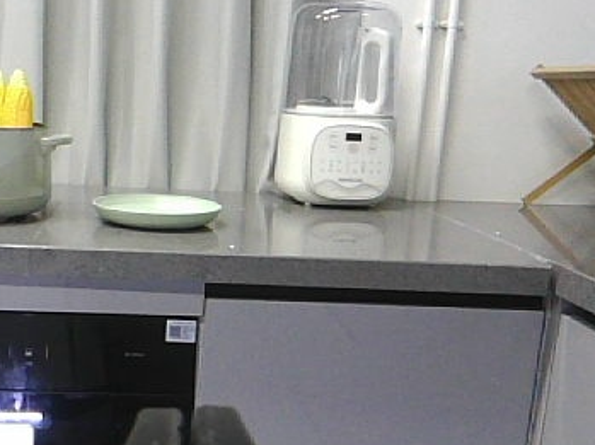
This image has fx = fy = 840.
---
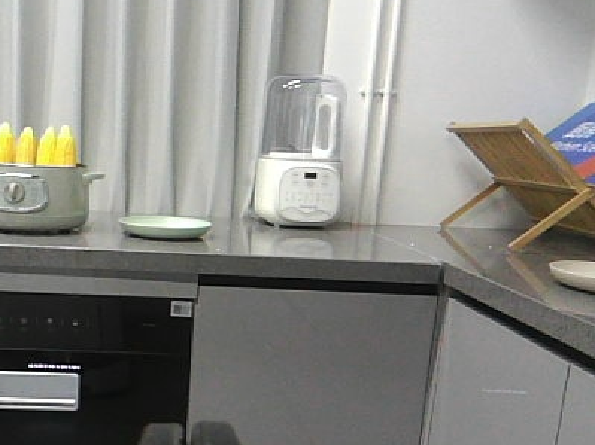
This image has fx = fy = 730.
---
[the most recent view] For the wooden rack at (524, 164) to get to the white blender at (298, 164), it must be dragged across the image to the left.
